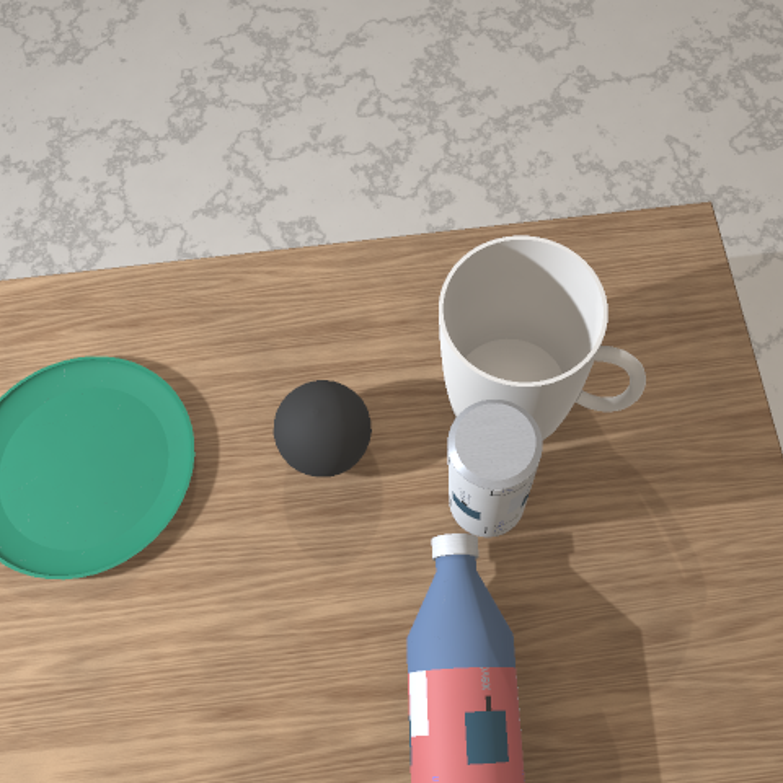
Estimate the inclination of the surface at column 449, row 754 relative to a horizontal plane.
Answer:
About 17 deg.
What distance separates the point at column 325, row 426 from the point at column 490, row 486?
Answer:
About 136 mm.
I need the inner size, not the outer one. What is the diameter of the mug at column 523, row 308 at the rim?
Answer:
About 95 mm.
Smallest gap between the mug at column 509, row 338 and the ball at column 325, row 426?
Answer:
About 56 mm.
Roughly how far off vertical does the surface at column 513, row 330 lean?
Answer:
About 6 deg.
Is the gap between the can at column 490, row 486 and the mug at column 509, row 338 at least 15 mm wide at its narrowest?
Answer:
No.
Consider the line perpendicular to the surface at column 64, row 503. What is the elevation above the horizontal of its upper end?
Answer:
About 90 deg.
